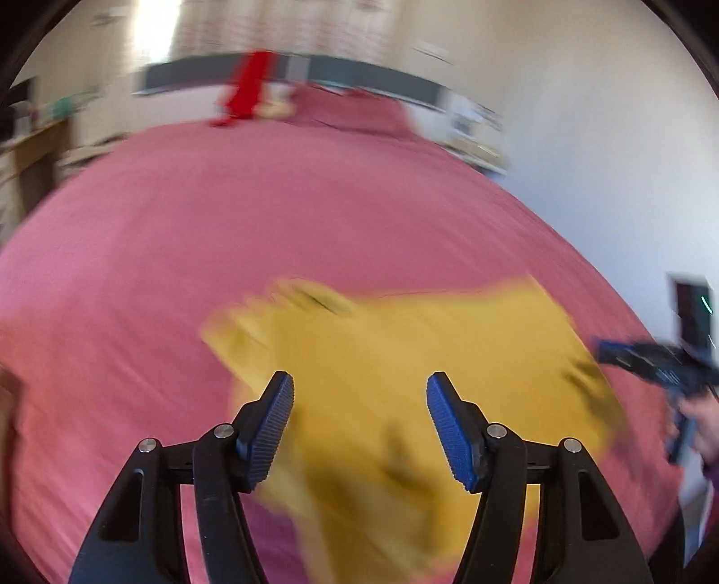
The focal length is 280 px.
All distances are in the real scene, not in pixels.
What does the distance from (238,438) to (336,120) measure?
1.259 m

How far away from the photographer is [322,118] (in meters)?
1.015

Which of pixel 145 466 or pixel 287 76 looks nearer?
pixel 145 466

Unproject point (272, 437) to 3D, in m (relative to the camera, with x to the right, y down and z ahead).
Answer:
(-0.031, 0.046, 0.086)

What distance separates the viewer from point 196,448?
65 mm

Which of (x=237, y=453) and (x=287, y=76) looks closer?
(x=237, y=453)

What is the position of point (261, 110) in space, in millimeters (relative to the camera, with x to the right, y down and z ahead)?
(-482, -950, 1055)

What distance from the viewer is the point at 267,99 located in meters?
1.025

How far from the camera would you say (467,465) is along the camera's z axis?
0.069 meters

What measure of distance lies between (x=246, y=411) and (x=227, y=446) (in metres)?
0.017

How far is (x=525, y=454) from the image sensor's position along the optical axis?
6.2 cm

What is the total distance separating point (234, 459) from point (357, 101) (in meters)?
1.355

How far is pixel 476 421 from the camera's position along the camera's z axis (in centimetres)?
8.1

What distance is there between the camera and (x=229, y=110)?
1.016 m

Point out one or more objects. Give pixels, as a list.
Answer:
- yellow garment (405,360)
- pink bed (270,216)

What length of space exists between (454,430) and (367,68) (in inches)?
61.85

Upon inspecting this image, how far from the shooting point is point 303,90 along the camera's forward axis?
100.6 cm
